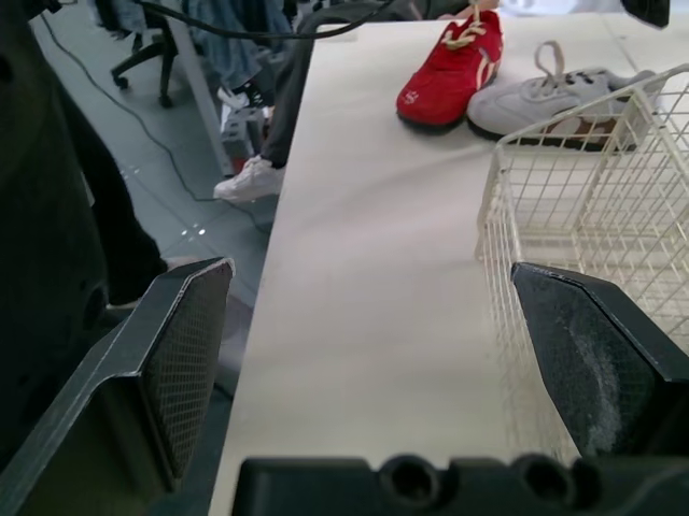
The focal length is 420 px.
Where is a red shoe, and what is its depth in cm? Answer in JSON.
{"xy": [463, 63], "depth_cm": 42.1}
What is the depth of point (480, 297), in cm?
29.5
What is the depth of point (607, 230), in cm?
30.9
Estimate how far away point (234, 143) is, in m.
1.35
